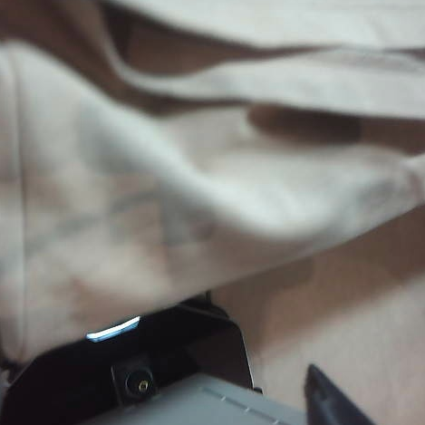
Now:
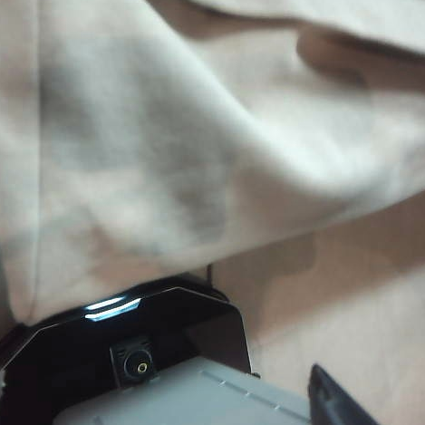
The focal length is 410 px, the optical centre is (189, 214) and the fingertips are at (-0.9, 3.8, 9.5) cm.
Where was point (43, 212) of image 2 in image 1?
[28, 271]
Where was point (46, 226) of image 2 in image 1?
[31, 283]
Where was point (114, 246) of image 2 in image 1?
[93, 294]
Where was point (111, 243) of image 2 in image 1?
[90, 291]
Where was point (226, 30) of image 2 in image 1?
[185, 108]
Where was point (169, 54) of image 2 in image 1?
[131, 140]
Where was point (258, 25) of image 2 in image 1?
[211, 105]
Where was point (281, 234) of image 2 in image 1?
[245, 272]
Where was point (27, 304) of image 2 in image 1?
[18, 348]
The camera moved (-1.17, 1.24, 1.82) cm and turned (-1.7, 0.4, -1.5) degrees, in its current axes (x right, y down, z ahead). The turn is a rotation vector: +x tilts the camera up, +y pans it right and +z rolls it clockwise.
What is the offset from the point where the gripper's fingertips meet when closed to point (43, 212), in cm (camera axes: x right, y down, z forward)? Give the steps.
In image 1: (28, 271)
Lens distortion: small
With the camera's turn undone = (28, 271) rotated by (1.7, -0.4, 1.5) degrees = (24, 255)
Parallax in y = 255 - 212 = 43 px
Pixels from centre = 255 - 214 = 41 px
Depth = (focal length · move down - pixels from centre · move ahead) / parallax = (410 · 1.24 - 41 · 1.82) / 43 = (508.4 - 74.62) / 43 = 433.78 / 43 = 10.1 cm
Right of the camera = (x - centre x) · depth / focal length = (43 - 189) · 10.1 / 410 = -3.6 cm
Down from the camera = (y - centre y) · depth / focal length = (212 - 214) · 10.1 / 410 = 0.0 cm
From the fingertips = (right, down, depth) - fingertips = (-3.6, 0.0, 10.1) - (-0.9, 3.8, 9.5) = (-2.7, -3.8, 0.6) cm
Between the fingers? no
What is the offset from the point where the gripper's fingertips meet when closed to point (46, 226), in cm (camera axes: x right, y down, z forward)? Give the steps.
In image 1: (31, 283)
Lens distortion: small
With the camera's turn undone = (31, 283) rotated by (1.7, -0.4, 1.5) degrees = (27, 267)
Parallax in y = 267 - 226 = 41 px
Pixels from centre = 267 - 214 = 53 px
Depth = (focal length · move down - pixels from centre · move ahead) / parallax = (410 · 1.24 - 53 · 1.82) / 41 = (508.4 - 96.46) / 41 = 411.94 / 41 = 10.0 cm
Right of the camera = (x - centre x) · depth / focal length = (46 - 189) · 10.0 / 410 = -3.5 cm
Down from the camera = (y - centre y) · depth / focal length = (226 - 214) · 10.0 / 410 = 0.3 cm
From the fingertips = (right, down, depth) - fingertips = (-3.5, 0.3, 10.0) - (-0.9, 3.8, 9.5) = (-2.6, -3.5, 0.5) cm
Between the fingers? no
